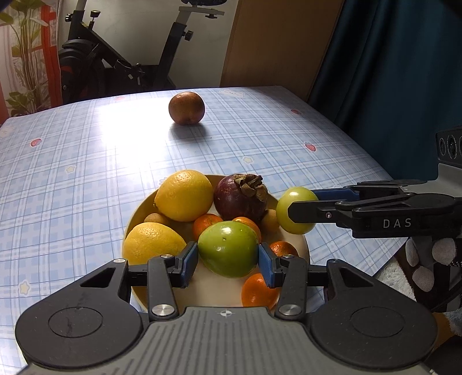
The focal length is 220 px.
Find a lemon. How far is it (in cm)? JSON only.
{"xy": [185, 196], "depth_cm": 21.5}
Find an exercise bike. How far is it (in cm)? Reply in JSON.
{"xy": [85, 78], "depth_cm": 85.8}
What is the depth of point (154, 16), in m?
0.889
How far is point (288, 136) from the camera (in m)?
0.430
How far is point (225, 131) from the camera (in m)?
0.397
